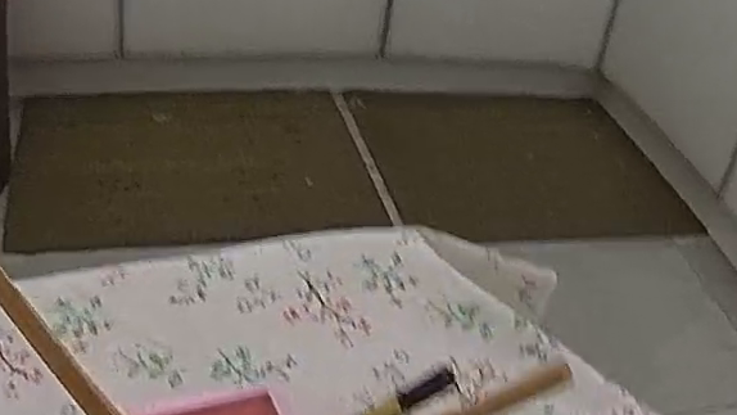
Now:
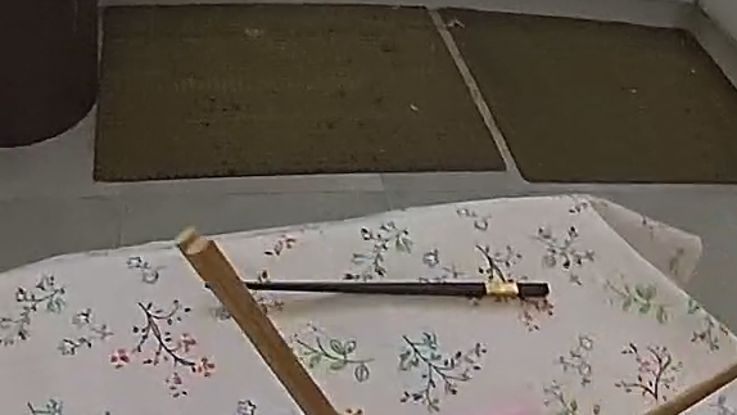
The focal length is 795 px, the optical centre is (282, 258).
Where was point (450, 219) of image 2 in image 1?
[276, 251]
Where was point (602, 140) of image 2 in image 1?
[496, 204]
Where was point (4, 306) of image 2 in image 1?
out of view
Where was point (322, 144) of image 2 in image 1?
[218, 217]
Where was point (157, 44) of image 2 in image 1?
[70, 130]
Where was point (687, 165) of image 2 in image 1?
[583, 223]
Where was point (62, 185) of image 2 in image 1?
out of view
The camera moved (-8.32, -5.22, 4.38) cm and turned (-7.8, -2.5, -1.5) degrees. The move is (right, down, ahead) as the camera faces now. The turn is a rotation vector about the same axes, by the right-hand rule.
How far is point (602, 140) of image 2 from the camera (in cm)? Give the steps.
Same point in image 1: (496, 204)
Lens distortion: too large to triangulate
Depth ≈ 100.5 cm
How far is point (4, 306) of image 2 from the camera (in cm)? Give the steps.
Same point in image 1: out of view, so can't triangulate
Depth ≈ 42.3 cm
